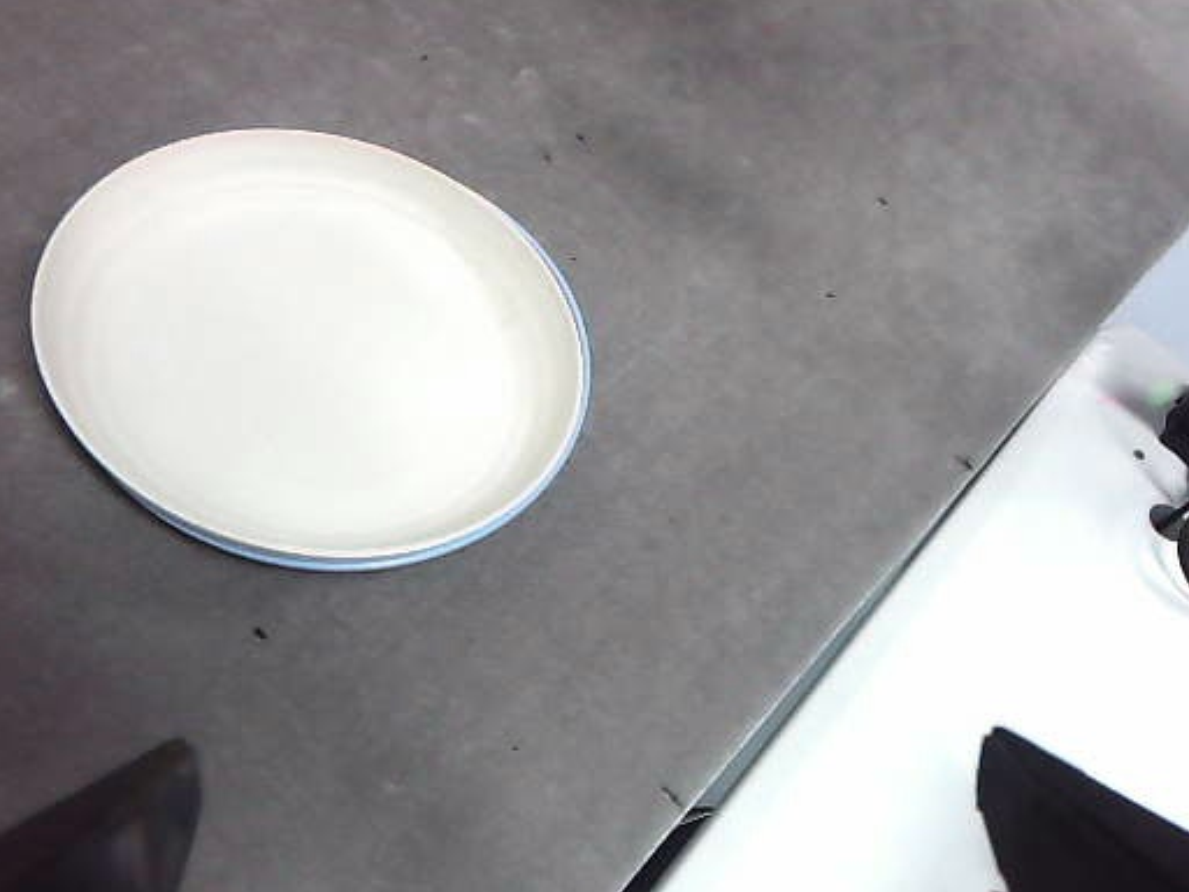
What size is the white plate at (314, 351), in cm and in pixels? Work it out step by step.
Real size ~ 21.4 cm
Edges: (43, 261), (574, 438)
Size in the image = sqrt((574 - 43)**2 + (438 - 261)**2) = 560 px
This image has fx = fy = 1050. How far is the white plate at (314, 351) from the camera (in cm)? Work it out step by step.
Distance from the camera = focal length * real size / size in the image = 1050 * 21.4 / 560 = 40.1 cm
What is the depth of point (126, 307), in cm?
41.5
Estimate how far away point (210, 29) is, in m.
0.50
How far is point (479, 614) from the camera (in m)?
0.40
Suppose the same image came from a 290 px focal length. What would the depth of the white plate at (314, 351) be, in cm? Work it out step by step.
Distance from the camera = focal length * real size / size in the image = 290 * 21.4 / 560 = 11.1 cm
